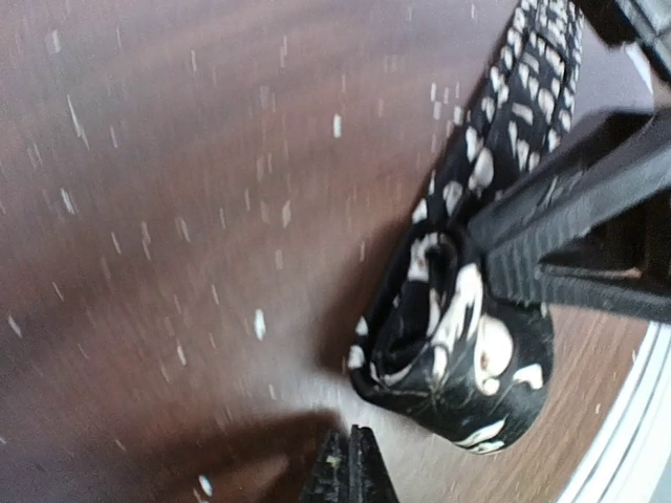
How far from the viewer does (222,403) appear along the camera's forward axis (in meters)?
0.087

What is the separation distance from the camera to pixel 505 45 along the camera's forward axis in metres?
0.175

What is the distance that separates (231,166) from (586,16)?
13.2 centimetres

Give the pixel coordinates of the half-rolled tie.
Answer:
[451, 351]

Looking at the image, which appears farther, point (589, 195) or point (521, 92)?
point (521, 92)

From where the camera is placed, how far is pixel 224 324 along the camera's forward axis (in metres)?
0.091

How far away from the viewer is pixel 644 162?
0.217 feet

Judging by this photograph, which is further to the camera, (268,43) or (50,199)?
(268,43)

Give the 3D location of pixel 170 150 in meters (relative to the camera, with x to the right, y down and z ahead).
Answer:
(-0.053, -0.033, 0.093)

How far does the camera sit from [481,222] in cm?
11.4

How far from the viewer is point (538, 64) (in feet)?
0.591

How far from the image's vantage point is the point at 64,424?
6.8cm

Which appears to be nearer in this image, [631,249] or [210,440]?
[210,440]

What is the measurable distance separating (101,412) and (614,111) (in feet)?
0.639

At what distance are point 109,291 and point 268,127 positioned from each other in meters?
0.070

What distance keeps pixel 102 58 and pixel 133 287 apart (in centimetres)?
8.2

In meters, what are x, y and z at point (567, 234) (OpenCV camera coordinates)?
(0.061, -0.007, 0.083)

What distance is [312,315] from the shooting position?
101 mm
